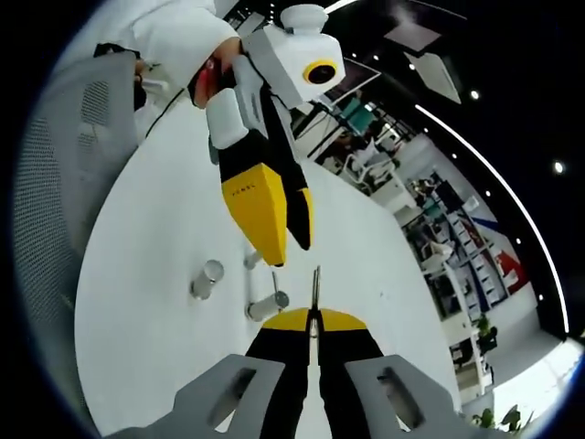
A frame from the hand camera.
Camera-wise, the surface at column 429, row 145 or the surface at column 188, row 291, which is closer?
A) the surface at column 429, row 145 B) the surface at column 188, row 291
B)
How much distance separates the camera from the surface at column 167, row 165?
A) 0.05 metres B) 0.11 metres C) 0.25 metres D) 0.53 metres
C)
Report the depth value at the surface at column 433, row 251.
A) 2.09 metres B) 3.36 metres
B)
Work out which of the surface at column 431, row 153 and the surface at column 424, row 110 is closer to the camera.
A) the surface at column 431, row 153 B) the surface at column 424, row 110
B)
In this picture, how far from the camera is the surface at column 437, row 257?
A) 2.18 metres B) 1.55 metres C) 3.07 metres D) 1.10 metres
C)
